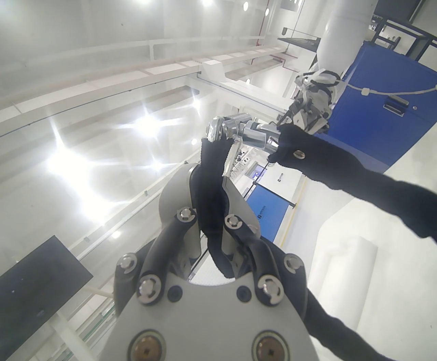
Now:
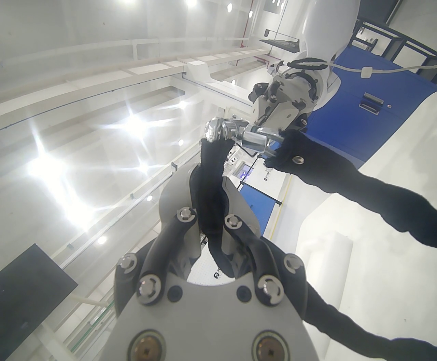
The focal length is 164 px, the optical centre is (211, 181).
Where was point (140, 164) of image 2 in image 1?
[153, 163]
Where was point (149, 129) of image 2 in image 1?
[163, 128]
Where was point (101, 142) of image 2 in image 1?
[118, 140]
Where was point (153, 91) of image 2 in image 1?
[168, 91]
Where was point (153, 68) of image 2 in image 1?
[168, 68]
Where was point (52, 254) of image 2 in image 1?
[70, 246]
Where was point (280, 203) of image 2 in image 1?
[294, 206]
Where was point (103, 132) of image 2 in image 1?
[120, 130]
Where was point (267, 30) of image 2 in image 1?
[285, 28]
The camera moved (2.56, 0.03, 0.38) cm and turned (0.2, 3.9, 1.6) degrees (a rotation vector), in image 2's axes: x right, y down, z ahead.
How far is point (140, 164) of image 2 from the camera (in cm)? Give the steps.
Match in image 1: (153, 163)
Lens distortion: small
Without the rotation = (153, 163) rotated by (-0.2, -3.9, -1.6) degrees = (140, 165)
Shift in y = 165 - 164 = 1 px, too small to triangulate
Depth ≈ 446.7 cm
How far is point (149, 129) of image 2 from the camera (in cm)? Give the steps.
Match in image 1: (163, 128)
Lens distortion: small
Without the rotation = (163, 128) rotated by (-0.2, -3.9, -1.6) degrees = (149, 129)
Shift in x = 149 - 149 = 0 px, too small to triangulate
Depth ≈ 448.9 cm
